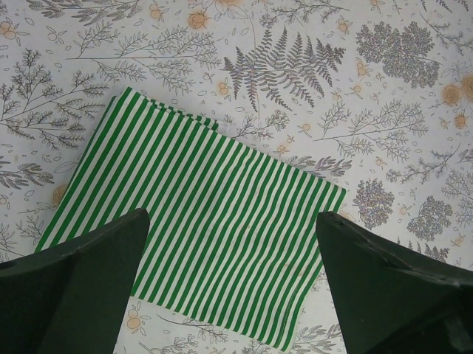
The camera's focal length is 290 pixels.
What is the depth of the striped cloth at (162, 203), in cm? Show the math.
True size ≈ 27.0 cm
Endpoints: (79, 165), (316, 274)
Apparent size = √((316 − 79)² + (274 − 165)²) = 261 px
Depth = focal length × true size / apparent size = 290 × 27.0 / 261 = 30.0 cm
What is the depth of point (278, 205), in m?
0.322
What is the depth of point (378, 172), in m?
0.363
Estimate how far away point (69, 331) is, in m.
0.081
